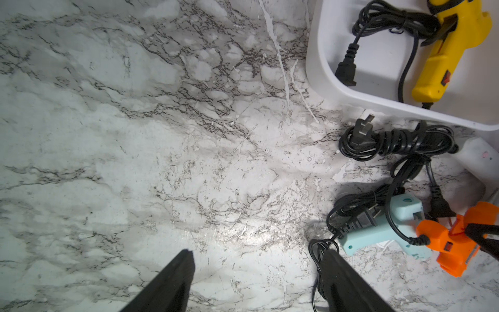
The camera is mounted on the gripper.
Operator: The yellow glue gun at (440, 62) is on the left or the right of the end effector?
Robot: right
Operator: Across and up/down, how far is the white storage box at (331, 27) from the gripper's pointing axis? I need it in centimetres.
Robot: 9.5 centimetres to the right, 12.6 centimetres up
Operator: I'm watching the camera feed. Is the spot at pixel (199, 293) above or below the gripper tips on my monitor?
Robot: below
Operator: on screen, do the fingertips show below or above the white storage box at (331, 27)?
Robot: below
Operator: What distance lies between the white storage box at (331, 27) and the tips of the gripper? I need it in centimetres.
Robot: 25.3 centimetres
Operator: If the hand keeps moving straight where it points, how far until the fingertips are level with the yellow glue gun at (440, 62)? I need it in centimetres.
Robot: 16.3 centimetres
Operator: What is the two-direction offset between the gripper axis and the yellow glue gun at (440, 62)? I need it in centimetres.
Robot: 21.4 centimetres to the right, 9.1 centimetres up
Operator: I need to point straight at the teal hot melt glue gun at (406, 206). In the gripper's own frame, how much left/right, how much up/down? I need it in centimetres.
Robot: 18.7 centimetres to the right, 5.8 centimetres down
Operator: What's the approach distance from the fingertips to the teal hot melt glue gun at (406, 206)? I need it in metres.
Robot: 0.105 metres
